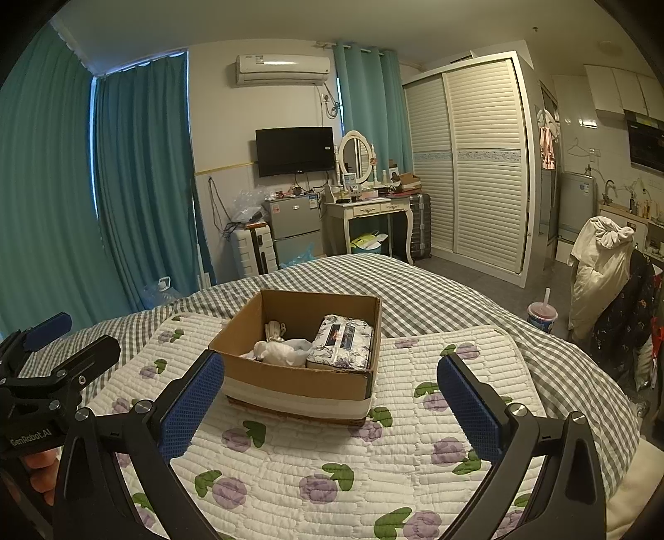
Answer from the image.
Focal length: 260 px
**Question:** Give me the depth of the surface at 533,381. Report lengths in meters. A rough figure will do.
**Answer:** 0.3 m

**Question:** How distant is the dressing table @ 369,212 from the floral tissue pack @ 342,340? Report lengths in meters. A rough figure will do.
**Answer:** 2.0 m

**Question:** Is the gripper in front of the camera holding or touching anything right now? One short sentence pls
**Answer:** No, there's nothing between its jaws.

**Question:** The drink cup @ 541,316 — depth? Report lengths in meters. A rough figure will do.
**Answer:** 0.5 m

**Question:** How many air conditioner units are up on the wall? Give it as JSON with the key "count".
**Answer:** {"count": 1}

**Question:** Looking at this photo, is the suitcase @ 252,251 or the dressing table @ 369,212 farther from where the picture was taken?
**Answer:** The dressing table

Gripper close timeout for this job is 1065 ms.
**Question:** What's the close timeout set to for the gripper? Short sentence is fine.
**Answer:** The gripper close timeout is 1065 ms.

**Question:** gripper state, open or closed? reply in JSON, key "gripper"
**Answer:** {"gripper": "open"}

